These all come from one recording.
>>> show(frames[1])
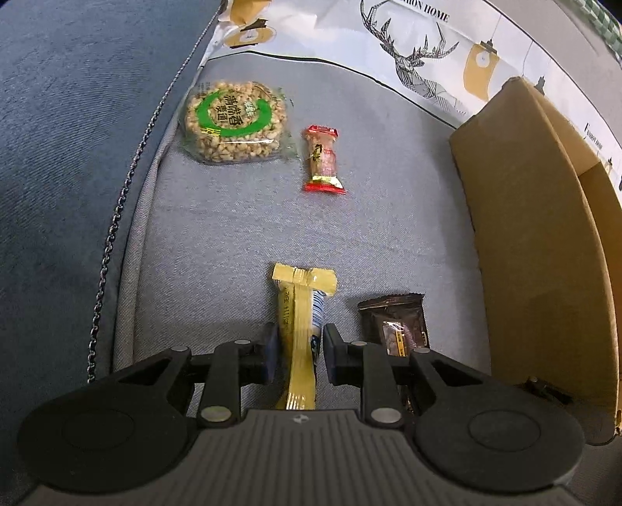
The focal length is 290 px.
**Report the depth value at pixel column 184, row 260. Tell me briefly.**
Close to 0.179 metres.

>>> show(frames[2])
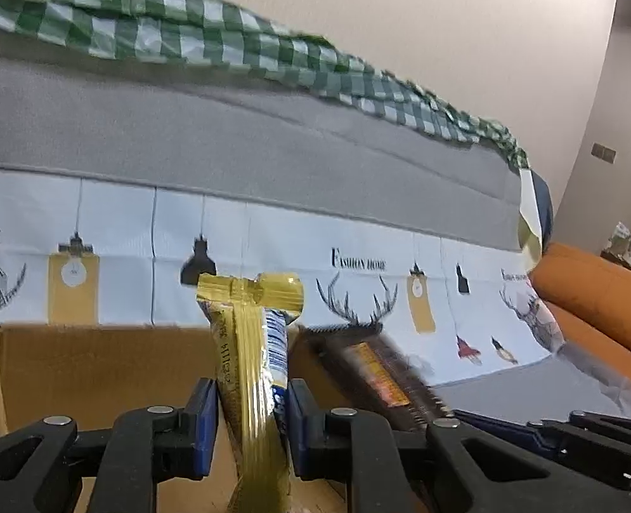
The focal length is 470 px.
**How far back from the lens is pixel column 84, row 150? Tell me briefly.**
Estimated at 0.493 metres.

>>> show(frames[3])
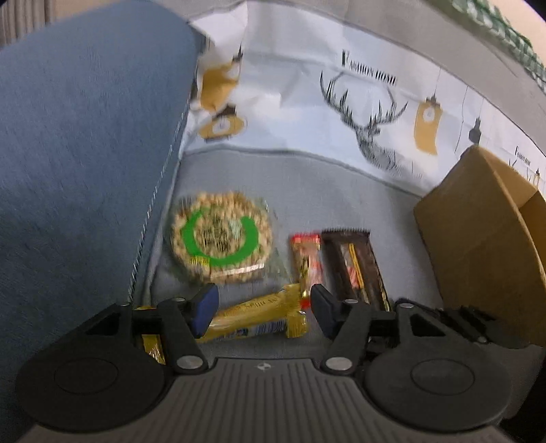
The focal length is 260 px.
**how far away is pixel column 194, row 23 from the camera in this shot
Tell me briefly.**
Pixel column 194, row 23 sits about 0.207 metres away.

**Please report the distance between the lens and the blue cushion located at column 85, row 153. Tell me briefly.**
Close to 0.084 metres.

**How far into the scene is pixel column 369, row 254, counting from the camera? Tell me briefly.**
About 0.227 metres from the camera.

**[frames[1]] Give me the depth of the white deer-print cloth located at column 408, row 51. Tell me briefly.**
Approximately 0.352 metres.

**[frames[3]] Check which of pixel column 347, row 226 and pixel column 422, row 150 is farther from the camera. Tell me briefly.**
Pixel column 422, row 150, I'd say.

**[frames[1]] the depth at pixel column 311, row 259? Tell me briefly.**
Pixel column 311, row 259 sits about 0.201 metres away.

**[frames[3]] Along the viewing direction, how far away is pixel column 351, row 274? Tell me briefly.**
It's 0.211 metres away.

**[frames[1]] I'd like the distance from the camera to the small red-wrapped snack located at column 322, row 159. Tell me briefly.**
Depth: 0.219 metres.

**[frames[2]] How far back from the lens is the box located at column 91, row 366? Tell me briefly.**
Roughly 0.316 metres.

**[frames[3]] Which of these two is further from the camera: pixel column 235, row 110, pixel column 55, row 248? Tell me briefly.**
Pixel column 235, row 110 is the more distant one.

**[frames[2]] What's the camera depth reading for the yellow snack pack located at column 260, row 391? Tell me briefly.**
Estimated at 0.137 metres.

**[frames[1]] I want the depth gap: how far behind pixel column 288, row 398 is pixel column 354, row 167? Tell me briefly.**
I'd say 0.109 metres.

